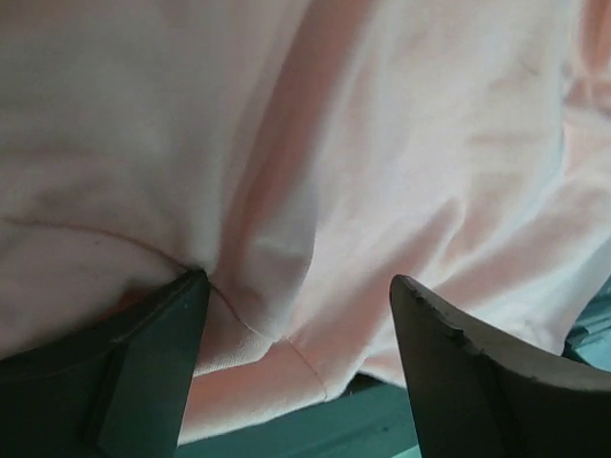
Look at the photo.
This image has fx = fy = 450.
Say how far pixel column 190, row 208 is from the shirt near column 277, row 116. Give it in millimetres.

39

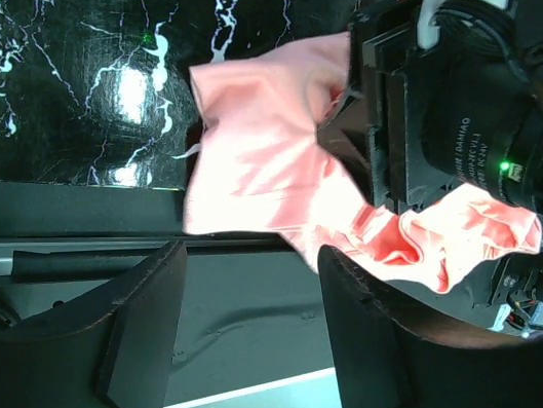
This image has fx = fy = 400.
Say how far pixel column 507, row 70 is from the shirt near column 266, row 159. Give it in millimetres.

143

